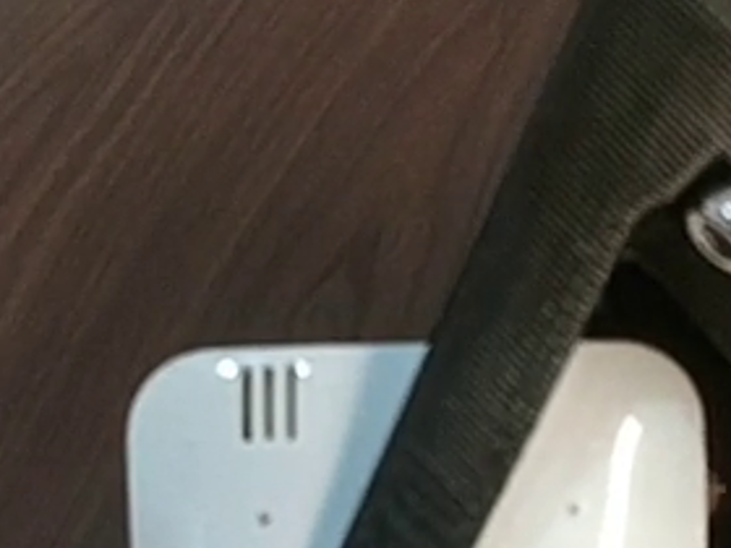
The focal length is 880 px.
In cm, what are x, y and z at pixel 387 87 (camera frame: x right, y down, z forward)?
(0.9, -7.9, 36.6)

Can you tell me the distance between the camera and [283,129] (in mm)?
360

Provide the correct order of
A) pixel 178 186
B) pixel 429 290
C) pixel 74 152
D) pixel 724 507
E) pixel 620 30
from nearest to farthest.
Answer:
pixel 620 30, pixel 724 507, pixel 429 290, pixel 178 186, pixel 74 152

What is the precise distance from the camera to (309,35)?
1.295 ft

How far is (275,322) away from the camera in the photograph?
0.303 meters

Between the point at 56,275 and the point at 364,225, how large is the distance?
4.82 inches

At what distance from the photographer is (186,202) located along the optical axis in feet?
1.128

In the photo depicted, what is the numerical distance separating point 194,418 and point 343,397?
1.4 cm

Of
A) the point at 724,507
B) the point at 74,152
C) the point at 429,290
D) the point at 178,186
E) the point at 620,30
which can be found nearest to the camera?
the point at 620,30

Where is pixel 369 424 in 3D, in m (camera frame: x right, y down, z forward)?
(0.000, 0.013, 0.077)

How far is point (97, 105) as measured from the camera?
1.281 feet

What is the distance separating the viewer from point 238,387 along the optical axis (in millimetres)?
79

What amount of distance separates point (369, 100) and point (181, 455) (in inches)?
11.77

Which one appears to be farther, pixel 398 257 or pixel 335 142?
pixel 335 142

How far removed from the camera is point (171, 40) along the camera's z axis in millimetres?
411

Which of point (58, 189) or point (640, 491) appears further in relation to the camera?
point (58, 189)

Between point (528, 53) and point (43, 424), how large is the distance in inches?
9.67

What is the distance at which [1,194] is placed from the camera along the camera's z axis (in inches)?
14.49

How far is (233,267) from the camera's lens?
32.1 centimetres

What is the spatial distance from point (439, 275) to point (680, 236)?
0.793 feet

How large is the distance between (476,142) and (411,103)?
0.036m

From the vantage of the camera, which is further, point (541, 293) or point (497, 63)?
point (497, 63)

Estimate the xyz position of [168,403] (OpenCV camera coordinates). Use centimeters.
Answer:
(-1.8, 1.2, 7.9)
